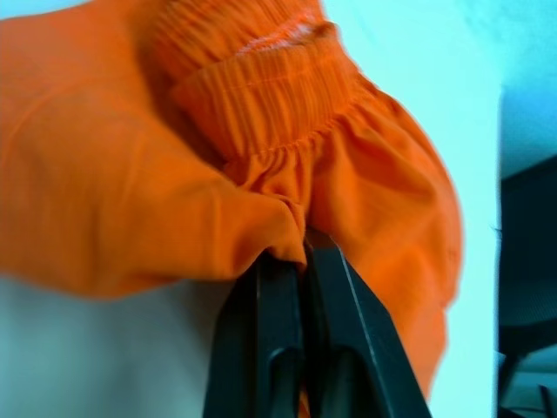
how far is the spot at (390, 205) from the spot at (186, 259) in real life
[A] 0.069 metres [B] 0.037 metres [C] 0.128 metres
[A] 0.069 metres
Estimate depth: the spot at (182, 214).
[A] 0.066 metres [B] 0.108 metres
[A] 0.066 metres
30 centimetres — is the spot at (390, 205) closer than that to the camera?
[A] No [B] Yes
[B] Yes
